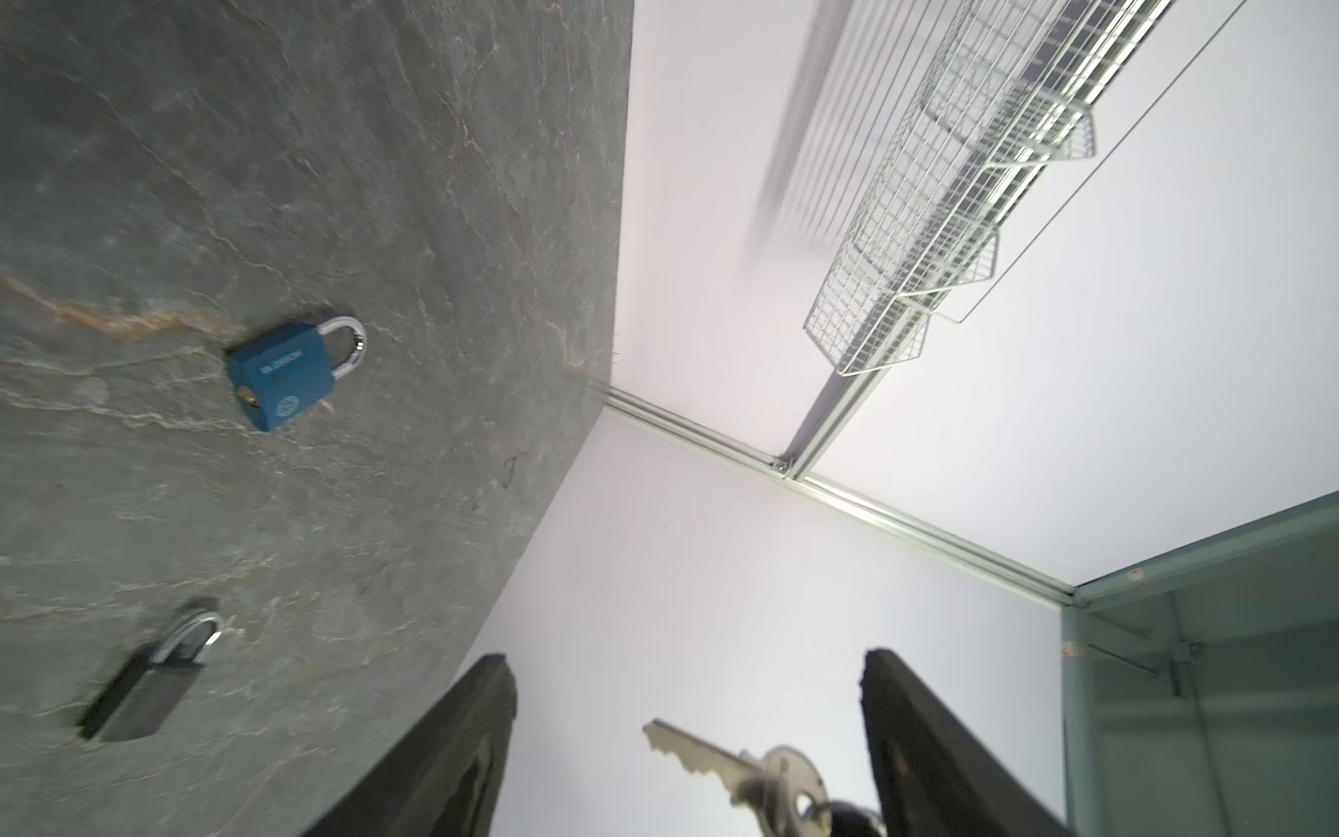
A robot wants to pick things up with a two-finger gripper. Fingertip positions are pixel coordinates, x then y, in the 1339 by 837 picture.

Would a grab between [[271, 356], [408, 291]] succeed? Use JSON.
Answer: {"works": false, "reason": "finger_hits_object"}

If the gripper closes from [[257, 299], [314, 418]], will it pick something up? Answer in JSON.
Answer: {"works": true}

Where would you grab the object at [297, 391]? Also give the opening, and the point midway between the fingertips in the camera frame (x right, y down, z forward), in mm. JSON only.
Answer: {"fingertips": [[289, 301], [317, 406]], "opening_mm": 58, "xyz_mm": [-182, -25, 229]}

